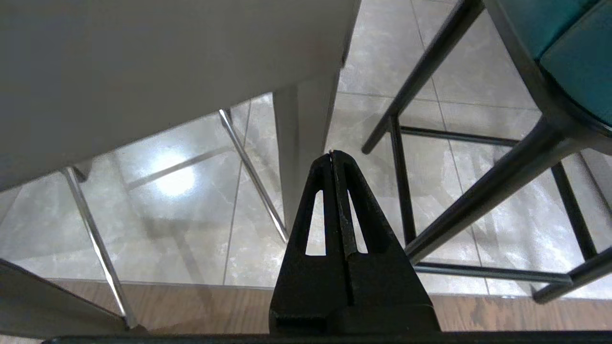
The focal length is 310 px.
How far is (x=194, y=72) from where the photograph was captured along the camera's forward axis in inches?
7.59

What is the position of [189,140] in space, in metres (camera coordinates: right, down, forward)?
(-0.324, -0.087, 0.844)

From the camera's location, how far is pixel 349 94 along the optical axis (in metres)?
0.992

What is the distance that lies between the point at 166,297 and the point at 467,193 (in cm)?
60.5

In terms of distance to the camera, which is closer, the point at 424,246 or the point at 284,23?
the point at 284,23

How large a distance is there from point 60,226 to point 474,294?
952 millimetres

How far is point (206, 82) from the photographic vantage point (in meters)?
0.204

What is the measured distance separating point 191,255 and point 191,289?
72 millimetres

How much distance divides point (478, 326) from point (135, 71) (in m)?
0.787

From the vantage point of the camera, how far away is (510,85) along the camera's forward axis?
3.601 feet

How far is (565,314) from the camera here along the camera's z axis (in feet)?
2.287

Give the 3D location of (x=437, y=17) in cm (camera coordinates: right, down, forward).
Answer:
(54.1, -64.5, 127.8)

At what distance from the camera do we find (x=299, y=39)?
0.714 ft

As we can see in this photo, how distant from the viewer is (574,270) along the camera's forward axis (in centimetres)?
59.4

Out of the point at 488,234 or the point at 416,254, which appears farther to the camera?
the point at 488,234

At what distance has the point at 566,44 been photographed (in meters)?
0.232

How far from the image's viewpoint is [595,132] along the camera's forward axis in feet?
0.790

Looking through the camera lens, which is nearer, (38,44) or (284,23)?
(38,44)

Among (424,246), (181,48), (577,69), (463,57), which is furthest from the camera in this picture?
(463,57)

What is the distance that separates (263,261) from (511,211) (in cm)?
66.9

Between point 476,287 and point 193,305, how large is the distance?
0.632 m

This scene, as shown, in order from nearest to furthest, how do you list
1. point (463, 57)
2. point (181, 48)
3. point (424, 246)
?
point (181, 48) < point (424, 246) < point (463, 57)

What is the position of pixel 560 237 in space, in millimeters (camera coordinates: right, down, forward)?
(658, 170, 796)
